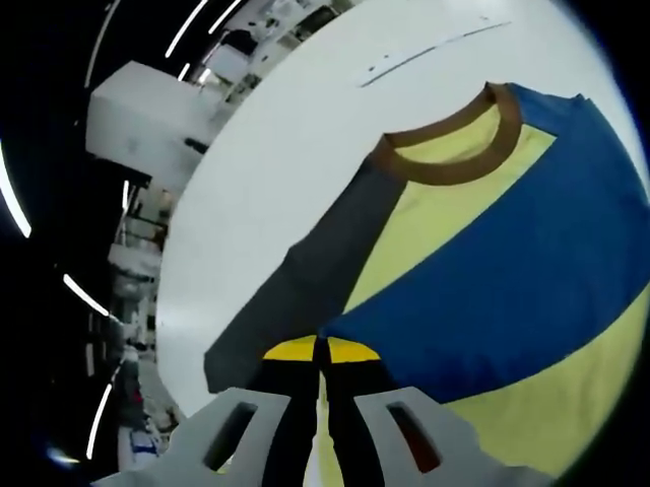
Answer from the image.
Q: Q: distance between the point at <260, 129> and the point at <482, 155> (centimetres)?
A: 46.2
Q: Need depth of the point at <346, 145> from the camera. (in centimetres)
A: 22.1
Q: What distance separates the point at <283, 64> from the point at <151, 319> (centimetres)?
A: 554.1
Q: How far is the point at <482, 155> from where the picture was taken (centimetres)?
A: 11.5
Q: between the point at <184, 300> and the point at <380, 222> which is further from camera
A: point at <184, 300>
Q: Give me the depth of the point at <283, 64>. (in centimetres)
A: 55.5
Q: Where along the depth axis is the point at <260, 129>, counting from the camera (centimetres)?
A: 43.9
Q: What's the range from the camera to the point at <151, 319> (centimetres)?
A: 369.8
